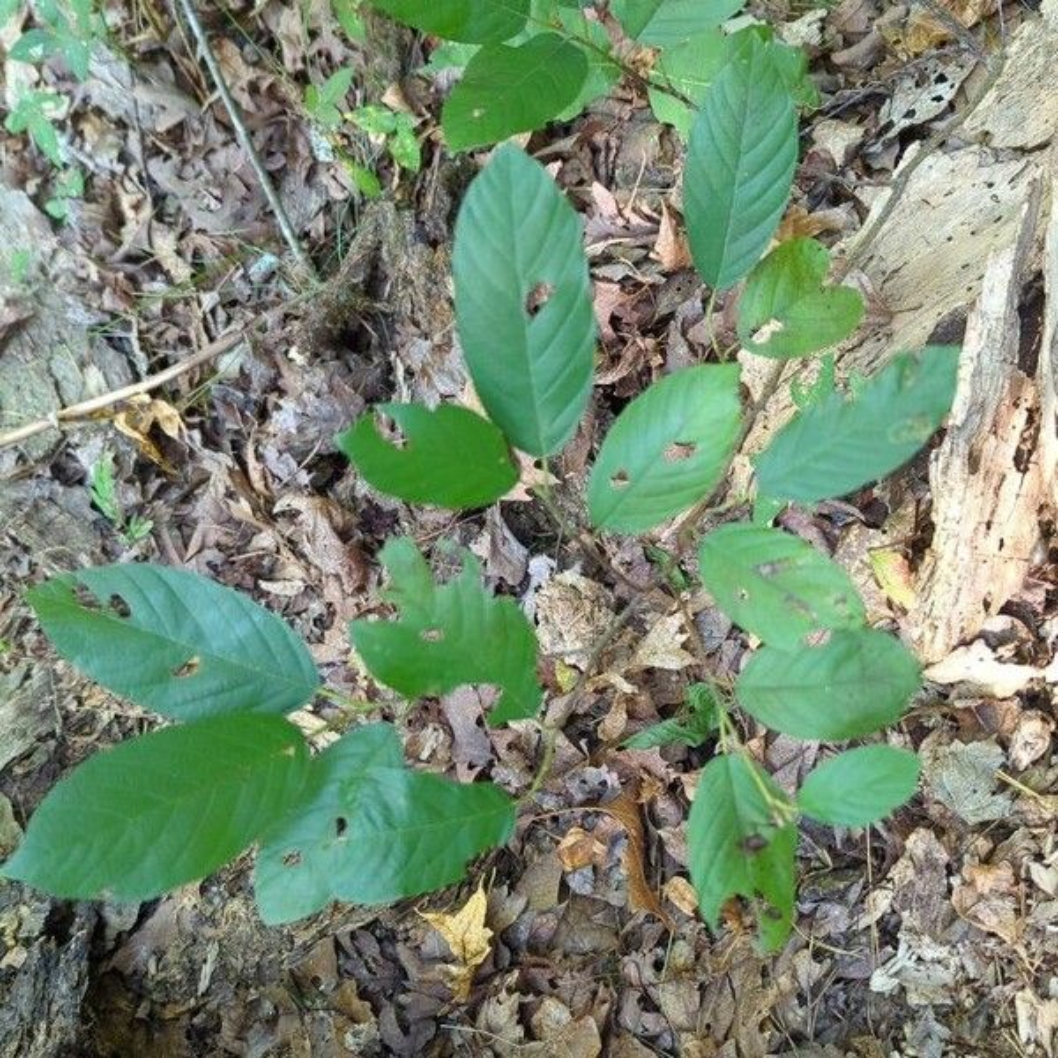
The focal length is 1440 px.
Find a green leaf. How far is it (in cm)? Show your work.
Location: (512, 291)
Opposite edges: (505, 147), (543, 454)
Apparent size = √((543 - 505)² + (454 - 147)²) = 309 px
True size ≈ 10.0 cm
Distance from the camera = focal length × true size / apparent size = 1440 × 10.0 / 309 = 46.6 cm
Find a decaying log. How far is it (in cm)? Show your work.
Location: (986, 464)
Opposite edges: (944, 655), (1035, 186)
Apparent size = √((1035 - 944)² + (655 - 186)²) = 478 px
True size ≈ 21.8 cm
Distance from the camera = focal length × true size / apparent size = 1440 × 21.8 / 478 = 65.7 cm
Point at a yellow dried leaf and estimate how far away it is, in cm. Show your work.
Location: (464, 940)
Opposite edges: (462, 998), (478, 886)
Apparent size = √((478 - 462)² + (998 - 886)²) = 113 px
True size ≈ 6.3 cm
Distance from the camera = focal length × true size / apparent size = 1440 × 6.3 / 113 = 80.3 cm
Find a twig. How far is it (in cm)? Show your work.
Location: (579, 693)
Opposite edges: (519, 803), (637, 595)
Apparent size = √((637 - 519)² + (803 - 595)²) = 239 px
True size ≈ 9.1 cm
Distance from the camera = focal length × true size / apparent size = 1440 × 9.1 / 239 = 54.8 cm
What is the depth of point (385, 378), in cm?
95.1
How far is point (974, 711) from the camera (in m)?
0.699
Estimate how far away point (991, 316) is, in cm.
64.6
